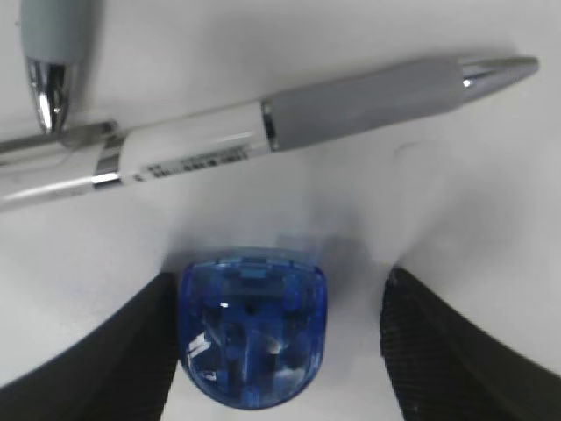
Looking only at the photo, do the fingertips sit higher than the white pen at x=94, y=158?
No.
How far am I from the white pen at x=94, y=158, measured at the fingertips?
It measures 5.9 cm.
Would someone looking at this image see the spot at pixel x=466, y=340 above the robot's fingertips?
No.
